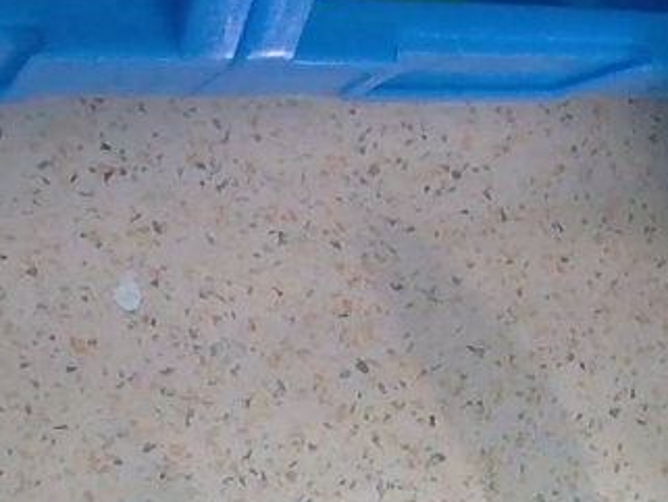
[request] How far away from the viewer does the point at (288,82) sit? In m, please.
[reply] around 0.190 m
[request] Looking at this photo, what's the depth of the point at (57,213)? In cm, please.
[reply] around 20.2 cm
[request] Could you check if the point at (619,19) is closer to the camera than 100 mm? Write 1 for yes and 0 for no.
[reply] 0
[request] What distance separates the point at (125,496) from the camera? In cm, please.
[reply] around 20.5 cm
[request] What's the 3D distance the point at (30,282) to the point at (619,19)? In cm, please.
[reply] around 16.3 cm
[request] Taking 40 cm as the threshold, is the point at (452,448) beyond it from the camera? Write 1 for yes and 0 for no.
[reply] 0
